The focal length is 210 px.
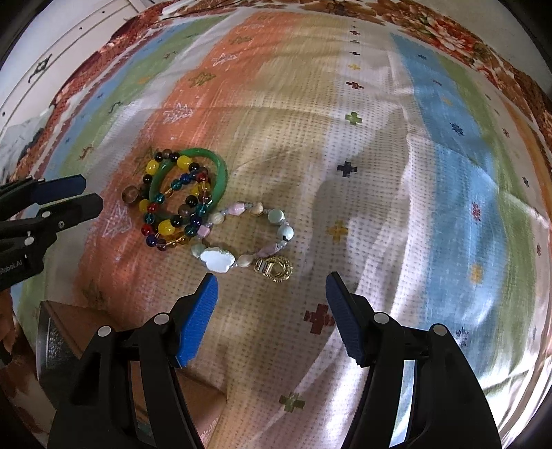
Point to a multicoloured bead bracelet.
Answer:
(166, 228)

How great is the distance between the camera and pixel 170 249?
14.9cm

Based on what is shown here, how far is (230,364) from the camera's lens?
0.118 meters

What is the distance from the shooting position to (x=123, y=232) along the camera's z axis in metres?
0.156

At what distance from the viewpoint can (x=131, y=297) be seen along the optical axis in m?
0.136

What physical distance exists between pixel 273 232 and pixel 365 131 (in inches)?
4.89

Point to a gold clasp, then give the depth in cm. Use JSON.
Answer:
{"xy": [274, 269], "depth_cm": 13.8}

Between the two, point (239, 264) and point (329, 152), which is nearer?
point (239, 264)

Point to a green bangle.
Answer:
(220, 172)

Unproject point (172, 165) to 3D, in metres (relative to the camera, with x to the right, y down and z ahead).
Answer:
(-0.095, -0.056, 0.174)

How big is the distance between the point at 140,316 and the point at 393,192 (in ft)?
0.723

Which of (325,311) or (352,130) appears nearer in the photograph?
(325,311)

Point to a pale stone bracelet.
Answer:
(276,218)

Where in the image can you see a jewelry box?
(72,331)

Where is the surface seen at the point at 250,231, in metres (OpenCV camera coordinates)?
(-0.017, 0.004, 0.149)

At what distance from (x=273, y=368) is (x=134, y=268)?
0.432ft

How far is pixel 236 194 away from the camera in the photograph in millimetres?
159

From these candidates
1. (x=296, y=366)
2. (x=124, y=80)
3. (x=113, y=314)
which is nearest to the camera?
(x=296, y=366)

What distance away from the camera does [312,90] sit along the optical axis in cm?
19.0

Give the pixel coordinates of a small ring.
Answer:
(131, 193)

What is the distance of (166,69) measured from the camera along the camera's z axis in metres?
0.246

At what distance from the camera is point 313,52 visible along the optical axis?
0.731 ft

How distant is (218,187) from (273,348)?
0.123 meters
